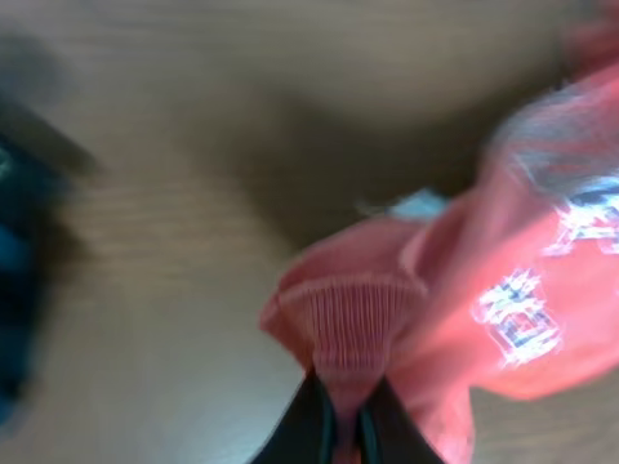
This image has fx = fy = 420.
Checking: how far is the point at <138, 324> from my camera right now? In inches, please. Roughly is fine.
12 inches

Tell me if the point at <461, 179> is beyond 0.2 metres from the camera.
Yep

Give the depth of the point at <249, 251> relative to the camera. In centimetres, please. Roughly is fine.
33 centimetres

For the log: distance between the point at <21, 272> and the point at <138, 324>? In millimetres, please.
88 millimetres

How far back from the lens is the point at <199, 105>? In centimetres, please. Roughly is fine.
35 centimetres

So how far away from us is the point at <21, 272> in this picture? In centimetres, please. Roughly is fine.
24 centimetres

